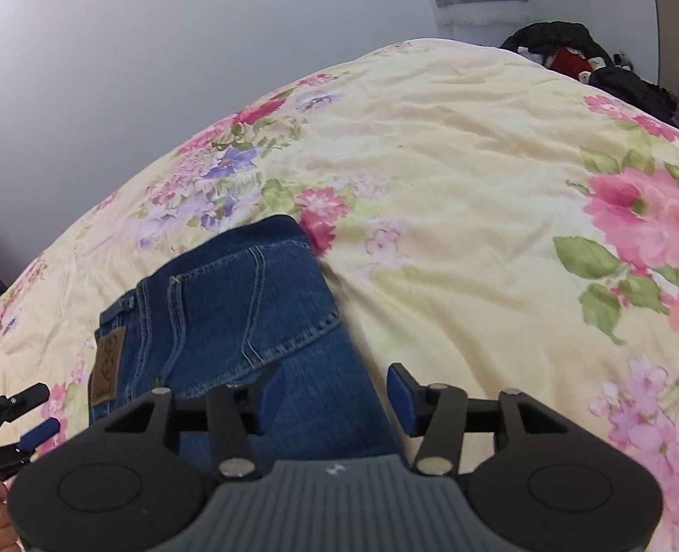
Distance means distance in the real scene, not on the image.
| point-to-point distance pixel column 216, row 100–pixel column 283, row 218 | 1578 millimeters |
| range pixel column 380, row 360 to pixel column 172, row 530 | 180 millimeters |
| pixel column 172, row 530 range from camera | 36 millimeters |
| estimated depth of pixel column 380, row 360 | 208 millimeters |
